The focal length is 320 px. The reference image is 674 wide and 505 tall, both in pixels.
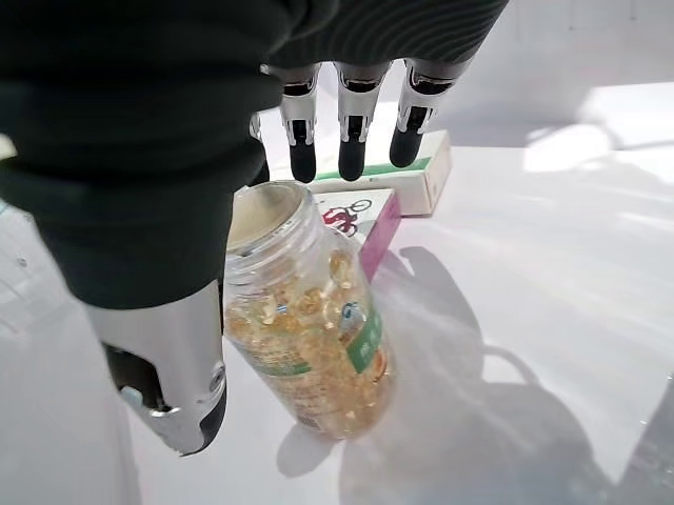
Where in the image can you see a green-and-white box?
(415, 175)

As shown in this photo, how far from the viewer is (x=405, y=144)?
0.14 m

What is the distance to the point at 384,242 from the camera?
233 mm

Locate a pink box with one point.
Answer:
(364, 221)
